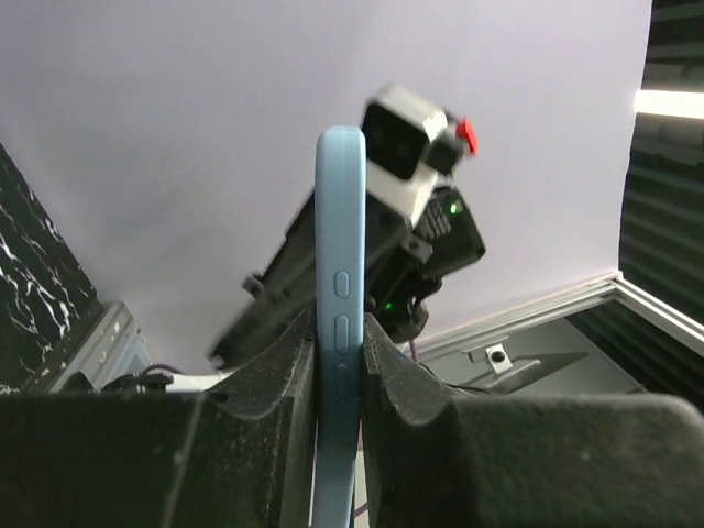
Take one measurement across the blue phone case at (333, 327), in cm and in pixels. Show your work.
Real span ≈ 1.2 cm
Endpoints: (317, 327), (363, 327)
Span in pixels = 363 - 317 = 46 px
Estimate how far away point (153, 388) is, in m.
0.499
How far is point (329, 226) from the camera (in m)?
0.103
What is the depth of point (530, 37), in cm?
62.9
